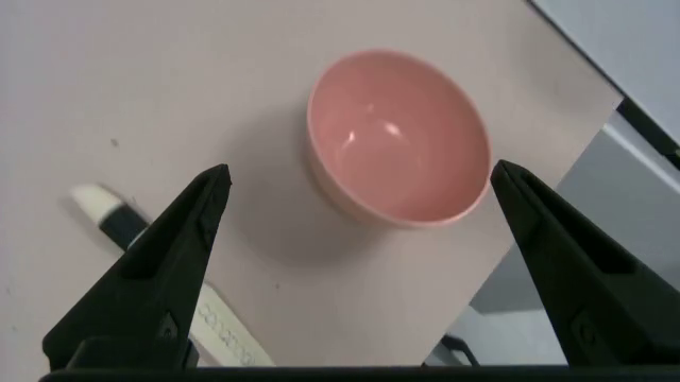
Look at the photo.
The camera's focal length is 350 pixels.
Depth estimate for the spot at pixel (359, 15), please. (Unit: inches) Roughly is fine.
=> 17 inches.
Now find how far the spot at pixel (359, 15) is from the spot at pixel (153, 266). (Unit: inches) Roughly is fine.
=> 16 inches.
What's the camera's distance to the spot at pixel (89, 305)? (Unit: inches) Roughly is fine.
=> 3 inches.
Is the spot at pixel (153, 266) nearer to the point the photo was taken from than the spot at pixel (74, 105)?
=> Yes.
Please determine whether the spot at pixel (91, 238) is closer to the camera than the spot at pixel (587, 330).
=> No.
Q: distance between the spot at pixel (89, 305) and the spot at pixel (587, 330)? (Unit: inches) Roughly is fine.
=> 4 inches.
